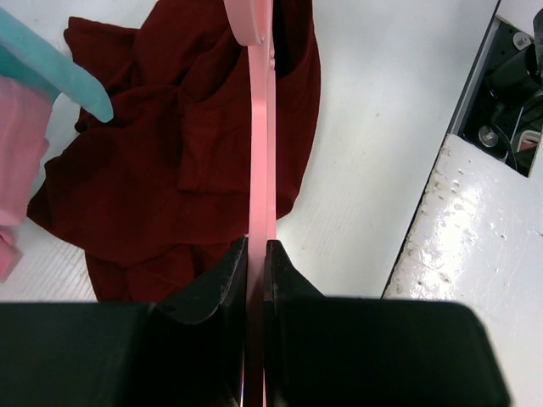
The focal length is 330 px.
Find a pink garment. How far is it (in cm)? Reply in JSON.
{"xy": [25, 108], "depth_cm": 17.3}
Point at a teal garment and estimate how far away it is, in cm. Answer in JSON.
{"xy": [30, 61], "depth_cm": 16.1}
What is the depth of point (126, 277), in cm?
30.3
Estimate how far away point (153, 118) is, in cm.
31.3
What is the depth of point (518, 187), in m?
0.434
